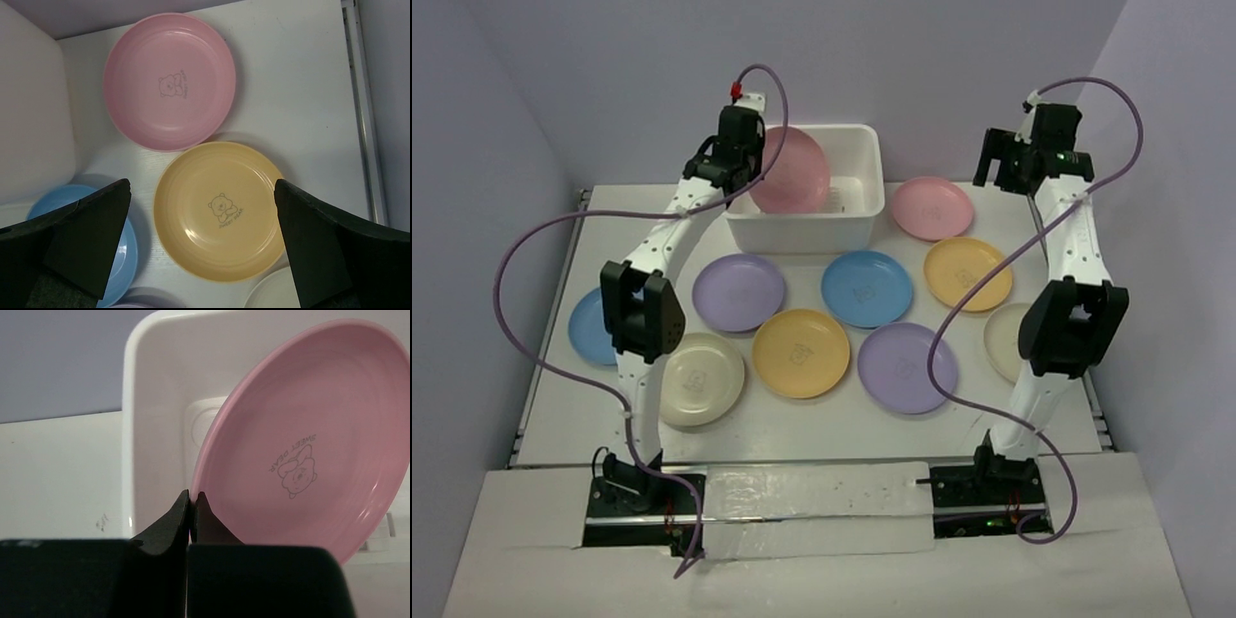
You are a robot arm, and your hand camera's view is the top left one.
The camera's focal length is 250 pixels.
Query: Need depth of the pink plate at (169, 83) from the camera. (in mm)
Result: 381 mm
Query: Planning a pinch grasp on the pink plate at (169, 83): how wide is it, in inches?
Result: 8 in
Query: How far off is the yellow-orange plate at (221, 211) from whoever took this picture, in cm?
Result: 37 cm
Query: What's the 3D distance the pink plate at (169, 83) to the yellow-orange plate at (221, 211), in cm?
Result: 21 cm
